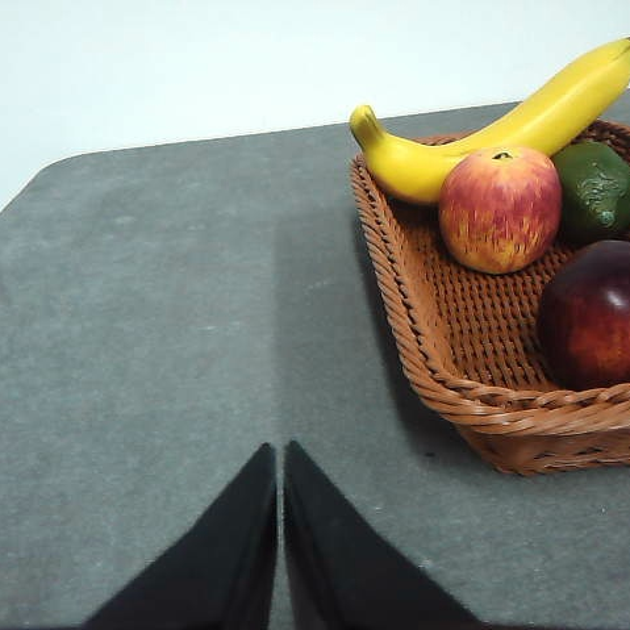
1. closer to the fingers: the banana or the brown woven wicker basket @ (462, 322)
The brown woven wicker basket
2. Please say distance from gripper finger tip until the green fruit.
Around 31.1 cm
3. Straight-line distance, gripper fingertips to the apple @ (500, 196)?
Around 25.9 cm
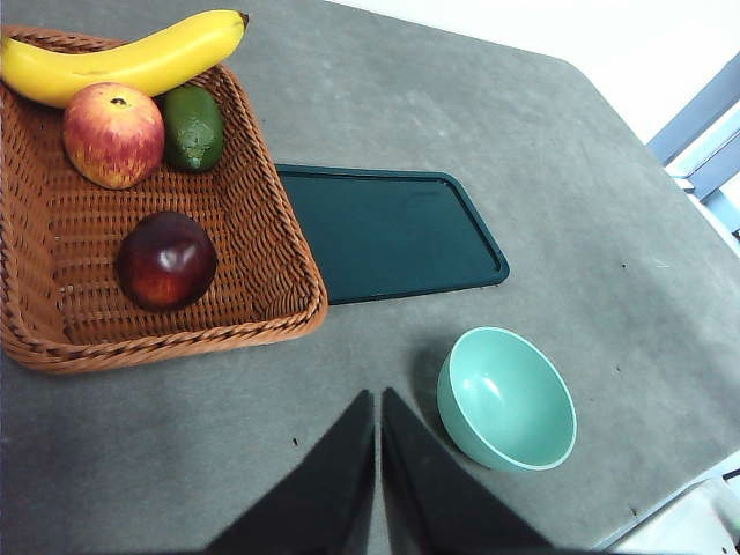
4. closer to the fingers: the brown woven wicker basket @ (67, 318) or the banana
The brown woven wicker basket
5. Please say distance from gripper finger tip until the green fruit.
Around 36.8 cm
6. Straight-line distance, gripper fingertips to the apple @ (113, 126)?
Around 33.6 cm
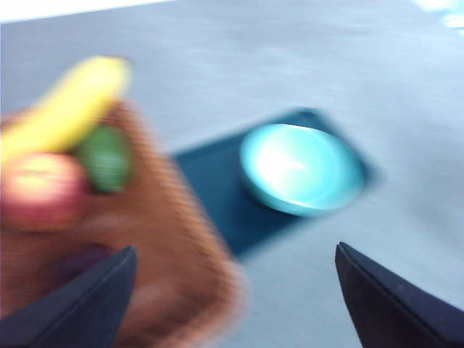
7. Please say distance from gripper finger tip until the green fruit.
Around 25.3 cm
8. Straight-line distance, gripper fingertips to the curved yellow banana?
Around 27.9 cm
